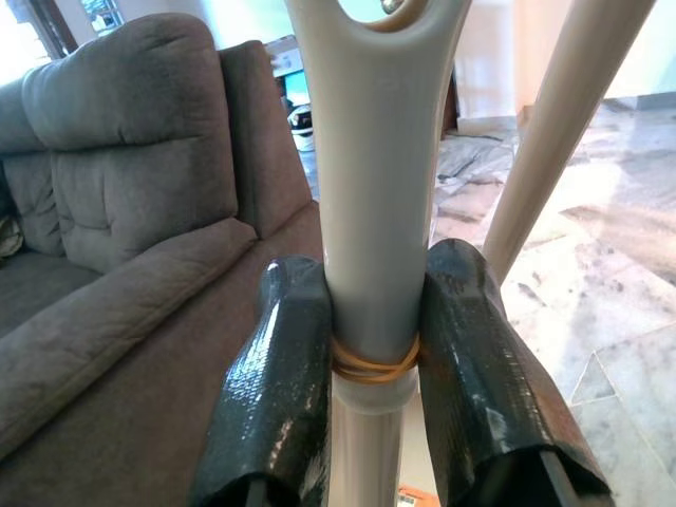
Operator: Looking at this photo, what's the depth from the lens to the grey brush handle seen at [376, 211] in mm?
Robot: 73 millimeters
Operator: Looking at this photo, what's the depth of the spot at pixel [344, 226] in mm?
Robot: 78 millimeters
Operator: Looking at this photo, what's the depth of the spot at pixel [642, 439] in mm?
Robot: 798 millimeters
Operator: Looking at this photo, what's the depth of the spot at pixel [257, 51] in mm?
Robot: 857 millimeters
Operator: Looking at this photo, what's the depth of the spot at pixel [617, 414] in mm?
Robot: 848 millimeters
